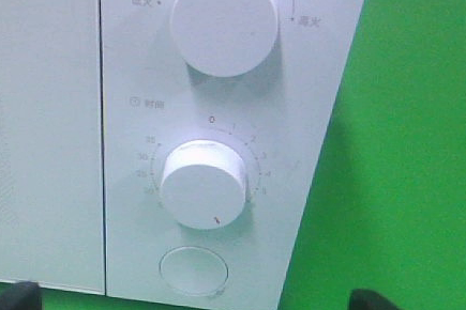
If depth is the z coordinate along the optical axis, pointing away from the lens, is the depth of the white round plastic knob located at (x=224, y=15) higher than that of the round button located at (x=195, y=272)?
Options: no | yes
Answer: no
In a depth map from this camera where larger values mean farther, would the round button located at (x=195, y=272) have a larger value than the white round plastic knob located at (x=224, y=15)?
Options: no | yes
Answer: yes
